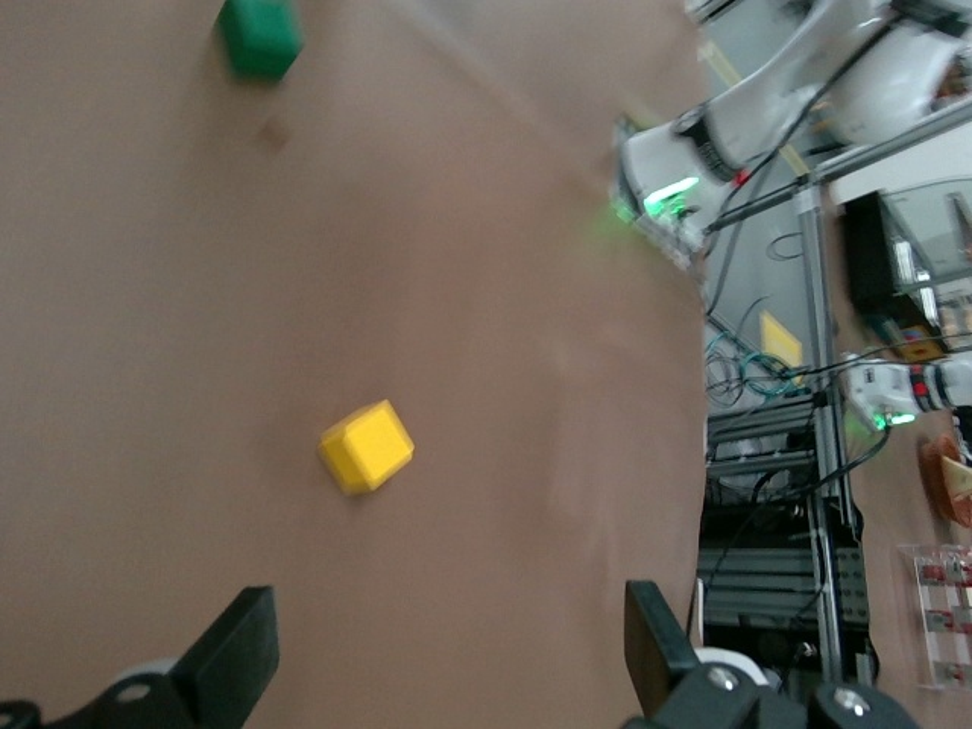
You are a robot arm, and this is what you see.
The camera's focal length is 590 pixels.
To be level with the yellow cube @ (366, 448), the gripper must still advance 0.321 m.
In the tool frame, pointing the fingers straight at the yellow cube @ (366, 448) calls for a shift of 0.093 m to the left and 0.030 m down.
